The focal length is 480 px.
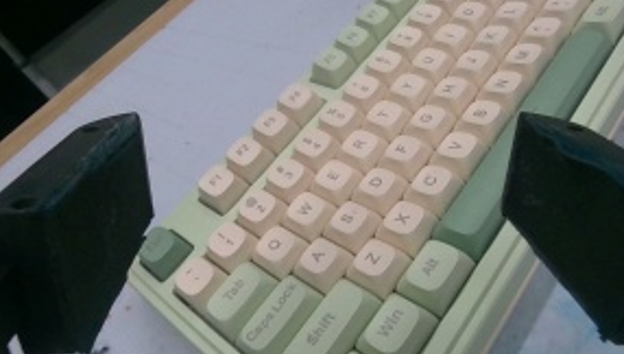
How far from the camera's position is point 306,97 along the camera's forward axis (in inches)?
9.03

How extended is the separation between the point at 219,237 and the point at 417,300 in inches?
3.25

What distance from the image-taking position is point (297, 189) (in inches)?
7.89

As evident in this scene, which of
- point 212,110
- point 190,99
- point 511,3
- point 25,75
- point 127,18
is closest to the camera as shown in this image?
point 511,3

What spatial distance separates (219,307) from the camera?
174 mm

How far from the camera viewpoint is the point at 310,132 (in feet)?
0.70

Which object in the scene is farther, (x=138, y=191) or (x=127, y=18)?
(x=127, y=18)

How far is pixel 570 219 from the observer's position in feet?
0.28

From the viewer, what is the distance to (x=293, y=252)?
0.18 meters

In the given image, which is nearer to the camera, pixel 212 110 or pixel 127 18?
pixel 212 110

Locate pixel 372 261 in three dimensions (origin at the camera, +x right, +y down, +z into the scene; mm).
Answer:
(21, 29, 166)

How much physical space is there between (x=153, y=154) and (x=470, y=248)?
0.740 ft

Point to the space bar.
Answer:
(502, 167)

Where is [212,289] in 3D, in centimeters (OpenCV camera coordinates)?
(-3.9, 4.3, 18.3)

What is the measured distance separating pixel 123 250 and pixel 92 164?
19mm

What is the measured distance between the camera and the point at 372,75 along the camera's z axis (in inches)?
9.04

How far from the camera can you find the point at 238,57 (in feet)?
1.17

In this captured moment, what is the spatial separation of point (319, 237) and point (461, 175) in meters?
0.06
